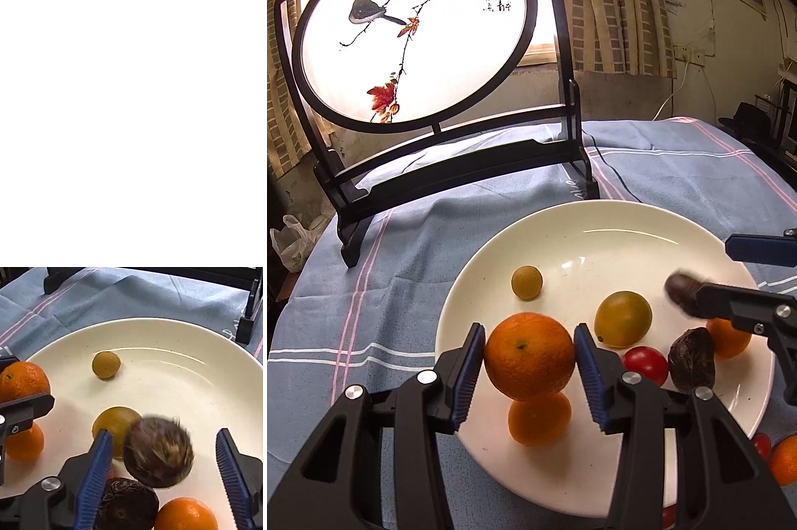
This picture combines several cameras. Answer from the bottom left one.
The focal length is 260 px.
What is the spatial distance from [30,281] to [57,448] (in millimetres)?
375

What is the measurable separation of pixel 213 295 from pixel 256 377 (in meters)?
0.191

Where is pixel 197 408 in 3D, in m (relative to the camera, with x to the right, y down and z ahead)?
(0.056, 0.009, 0.216)

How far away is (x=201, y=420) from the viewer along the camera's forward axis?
0.681 feet

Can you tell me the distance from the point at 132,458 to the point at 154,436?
0.060ft

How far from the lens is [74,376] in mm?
258

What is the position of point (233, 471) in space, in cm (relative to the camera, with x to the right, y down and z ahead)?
(3.7, 2.9, 9.0)

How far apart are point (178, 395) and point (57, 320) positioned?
0.200m

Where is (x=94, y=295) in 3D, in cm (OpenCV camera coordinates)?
(-6.0, -15.3, 36.7)

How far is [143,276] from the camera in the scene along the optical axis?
0.379 meters

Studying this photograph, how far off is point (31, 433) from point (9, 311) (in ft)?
0.924

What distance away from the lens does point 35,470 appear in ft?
0.669

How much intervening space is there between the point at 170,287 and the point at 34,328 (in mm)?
206

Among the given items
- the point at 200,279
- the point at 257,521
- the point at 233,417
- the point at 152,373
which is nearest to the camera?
the point at 257,521

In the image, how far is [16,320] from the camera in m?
0.363

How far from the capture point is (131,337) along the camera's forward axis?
0.261 metres

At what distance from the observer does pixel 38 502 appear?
0.073 meters

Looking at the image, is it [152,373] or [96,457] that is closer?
[96,457]

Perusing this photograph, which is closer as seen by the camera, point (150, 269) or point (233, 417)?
point (233, 417)

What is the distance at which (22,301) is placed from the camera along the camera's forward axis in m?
0.403

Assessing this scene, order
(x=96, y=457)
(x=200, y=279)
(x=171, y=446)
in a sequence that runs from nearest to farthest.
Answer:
(x=96, y=457)
(x=171, y=446)
(x=200, y=279)

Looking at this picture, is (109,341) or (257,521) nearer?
(257,521)

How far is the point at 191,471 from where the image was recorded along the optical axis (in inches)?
7.20
